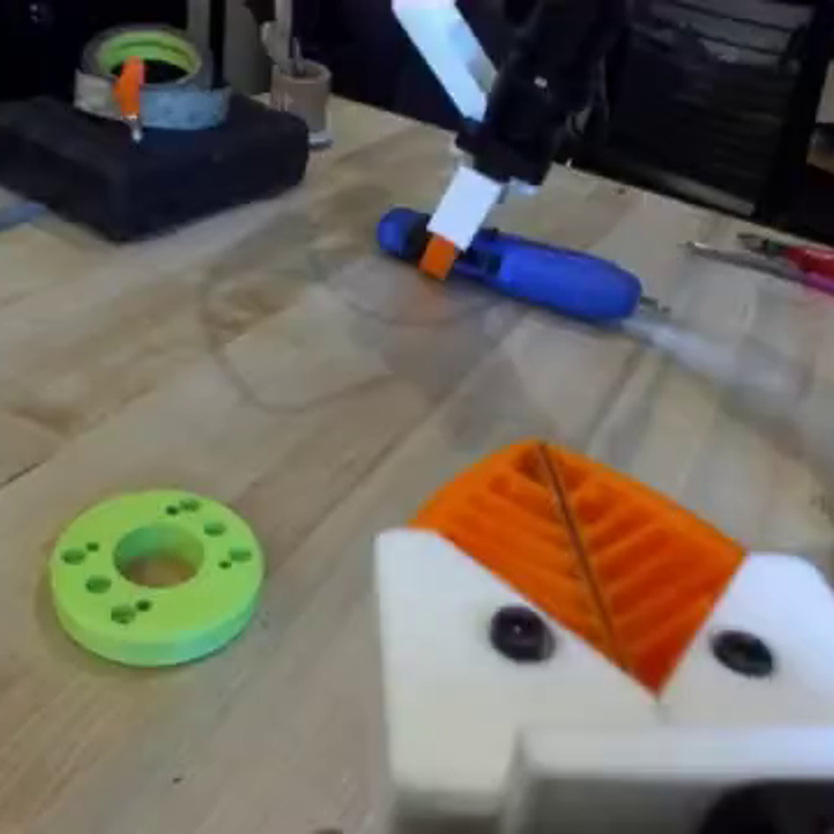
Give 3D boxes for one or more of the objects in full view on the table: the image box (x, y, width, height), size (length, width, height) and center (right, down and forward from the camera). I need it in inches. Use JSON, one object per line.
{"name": "green plastic disc", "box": [49, 491, 215, 176], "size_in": [3.3, 3.2, 0.8], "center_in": [-4.3, 2.8, 13.7]}

